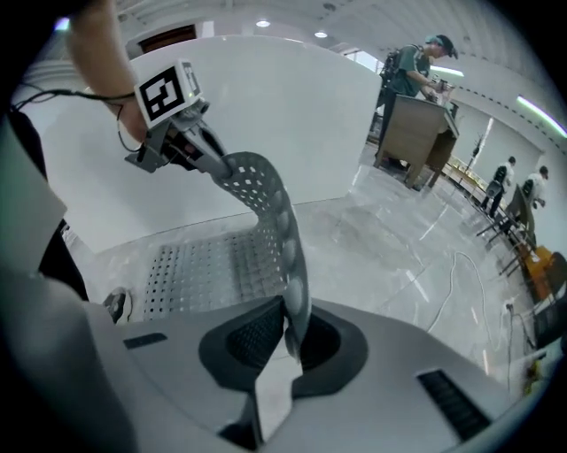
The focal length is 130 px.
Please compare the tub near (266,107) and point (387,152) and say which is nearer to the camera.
The tub near (266,107).
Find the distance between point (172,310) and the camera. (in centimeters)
25.4 cm.
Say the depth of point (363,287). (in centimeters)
33.2 cm.
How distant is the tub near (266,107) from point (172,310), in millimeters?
600 mm.
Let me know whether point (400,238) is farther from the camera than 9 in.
Yep.
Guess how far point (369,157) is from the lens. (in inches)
58.7 in.
